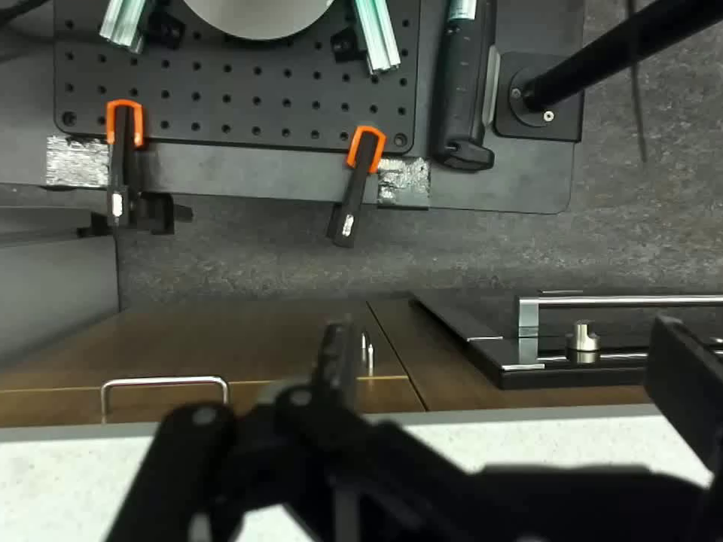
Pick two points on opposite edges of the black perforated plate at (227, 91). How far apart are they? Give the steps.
Real size ≈ 31.1 cm
Edge pixels: (55, 76), (416, 76)
Size in pixels = 416 - 55 = 361 px
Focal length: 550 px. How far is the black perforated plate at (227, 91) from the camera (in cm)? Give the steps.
Distance = focal length × real size / size in pixels = 550 × 31.1 / 361 = 47.4 cm
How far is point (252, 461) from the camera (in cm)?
11.1
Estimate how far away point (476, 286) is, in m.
1.241
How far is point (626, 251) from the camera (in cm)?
125.2
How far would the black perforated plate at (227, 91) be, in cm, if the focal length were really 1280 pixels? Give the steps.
Distance = focal length × real size / size in pixels = 1280 × 31.1 / 361 = 110.3 cm
